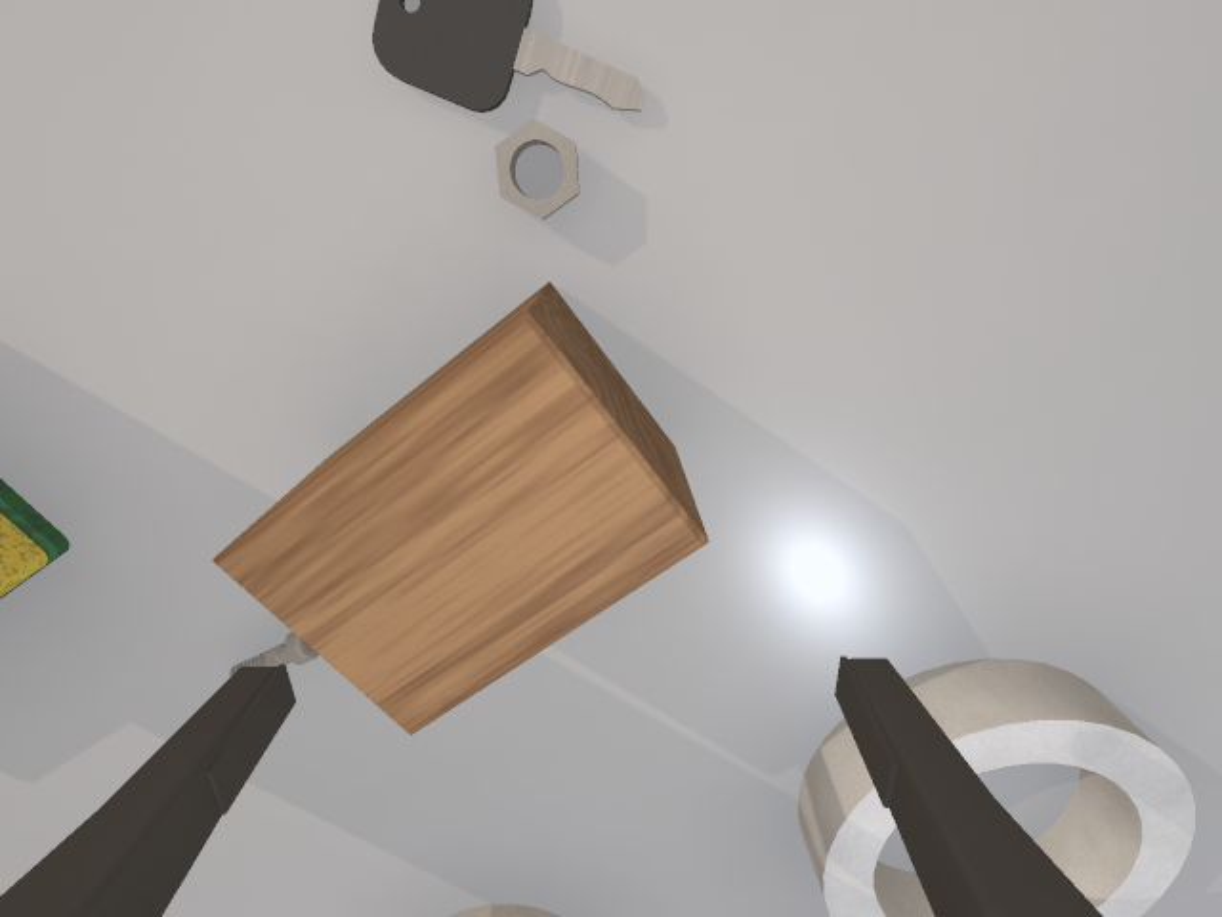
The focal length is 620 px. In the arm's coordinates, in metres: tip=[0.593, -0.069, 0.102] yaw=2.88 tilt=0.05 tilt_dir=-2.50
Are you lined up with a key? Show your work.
Key: at (485, 54)
Going straight down, the gripper lands at: (566, 620)
Gap right in the image ≈ -0.013 m
Gap up in the image ≈ 0.098 m
Image right, in the arm's axes = (cos(yaw), sin(yaw)) = (cos(2.88), sin(2.88)) = (-0.966, 0.259)
Image up, in the arm's axes = (-sin(yaw), cos(yaw)) = (-0.259, -0.966)
Move = gap right × image right + gap up × image up = -0.013 × (-0.966, 0.259) + 0.098 × (-0.259, -0.966) = (-0.013, -0.098) m
Target = tip + move = (0.593, -0.069) + (-0.013, -0.098) = (0.580, -0.167) m
Length of the move = √((-0.013)² + (-0.098)²) = 0.099 m
Lined up (within 0.02 m)? 0.099 ≥ 0.02, so no
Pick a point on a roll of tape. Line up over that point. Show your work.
Roll of tape: at (993, 732)
Going straight down, the gripper lands at: (566, 620)
Gap right in the image ≈ 0.107 m
Gap up in the image ≈ -0.058 m
Image right, in the arm's axes = (cos(yaw), sin(yaw)) = (cos(2.88), sin(2.88)) = (-0.966, 0.259)
Image up, in the arm's axes = (-sin(yaw), cos(yaw)) = (-0.259, -0.966)
Move = gap right × image right + gap up × image up = 0.107 × (-0.966, 0.259) + (-0.058) × (-0.259, -0.966) = (-0.088, 0.084) m
Target = tip + move = (0.593, -0.069) + (-0.088, 0.084) = (0.505, 0.015) m
Length of the move = √((-0.088)² + 0.084²) = 0.122 m
Lined up already (within 0.02 m)? 0.122 ≥ 0.02, so no
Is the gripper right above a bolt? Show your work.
Bolt: at (281, 654)
Going straight down, the gripper lands at: (566, 620)
Gap right in the image ≈ -0.079 m
Gap up in the image ≈ -0.040 m
Image right, in the arm's axes = (cos(yaw), sin(yaw)) = (cos(2.88), sin(2.88)) = (-0.966, 0.259)
Image up, in the arm's axes = (-sin(yaw), cos(yaw)) = (-0.259, -0.966)
Move = gap right × image right + gap up × image up = -0.079 × (-0.966, 0.259) + (-0.040) × (-0.259, -0.966) = (0.087, 0.018) m
Target = tip + move = (0.593, -0.069) + (0.087, 0.018) = (0.680, -0.051) m
Length of the move = √(0.087² + 0.018²) = 0.089 m
Lined up (within 0.02 m)? 0.089 ≥ 0.02, so no
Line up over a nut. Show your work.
Nut: at (512, 155)
Going straight down, the gripper lands at: (566, 620)
Gap right in the image ≈ -0.009 m
Gap up in the image ≈ 0.079 m
Image right, in the arm's axes = (cos(yaw), sin(yaw)) = (cos(2.88), sin(2.88)) = (-0.966, 0.259)
Image up, in the arm's axes = (-sin(yaw), cos(yaw)) = (-0.259, -0.966)
Move = gap right × image right + gap up × image up = -0.009 × (-0.966, 0.259) + 0.079 × (-0.259, -0.966) = (-0.012, -0.079) m
Target = tip + move = (0.593, -0.069) + (-0.012, -0.079) = (0.581, -0.148) m
Length of the move = √((-0.012)² + (-0.079)²) = 0.080 m
Lined up already (within 0.02 m)? 0.080 ≥ 0.02, so no
